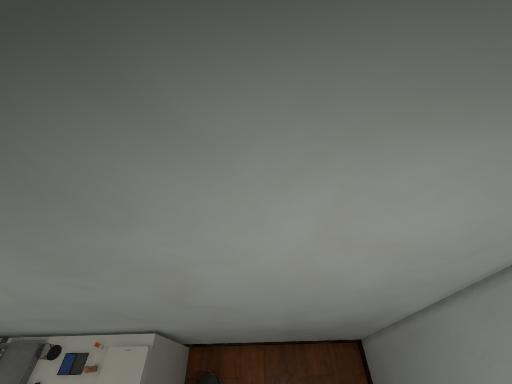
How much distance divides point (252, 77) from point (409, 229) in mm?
527

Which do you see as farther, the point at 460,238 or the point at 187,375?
the point at 187,375

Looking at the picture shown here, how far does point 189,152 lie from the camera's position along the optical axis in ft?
1.177

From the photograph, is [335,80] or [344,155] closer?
[335,80]

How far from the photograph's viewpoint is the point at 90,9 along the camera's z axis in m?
0.221

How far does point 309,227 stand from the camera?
53.9 cm

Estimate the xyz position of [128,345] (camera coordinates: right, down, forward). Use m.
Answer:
(-0.820, 0.987, 1.454)

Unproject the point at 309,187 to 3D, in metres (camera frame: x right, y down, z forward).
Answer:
(0.101, -0.009, 0.428)

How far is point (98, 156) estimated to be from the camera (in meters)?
0.362

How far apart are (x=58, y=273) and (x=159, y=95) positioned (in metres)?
0.781

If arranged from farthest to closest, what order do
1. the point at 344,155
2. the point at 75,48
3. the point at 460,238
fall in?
the point at 460,238 > the point at 344,155 > the point at 75,48

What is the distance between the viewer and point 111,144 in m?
0.344

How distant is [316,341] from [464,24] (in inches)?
91.99

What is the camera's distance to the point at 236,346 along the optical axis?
2085 mm

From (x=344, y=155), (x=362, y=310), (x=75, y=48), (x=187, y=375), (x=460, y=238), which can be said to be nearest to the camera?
(x=75, y=48)

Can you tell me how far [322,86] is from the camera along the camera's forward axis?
11.11 inches

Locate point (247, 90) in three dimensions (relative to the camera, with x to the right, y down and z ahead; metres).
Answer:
(-0.011, -0.128, 0.284)

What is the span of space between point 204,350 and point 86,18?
97.94 inches

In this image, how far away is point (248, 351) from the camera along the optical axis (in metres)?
2.056

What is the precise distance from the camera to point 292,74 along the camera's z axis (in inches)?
10.65

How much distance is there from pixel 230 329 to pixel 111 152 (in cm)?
154.7

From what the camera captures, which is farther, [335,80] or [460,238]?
[460,238]

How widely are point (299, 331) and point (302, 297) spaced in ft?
2.855
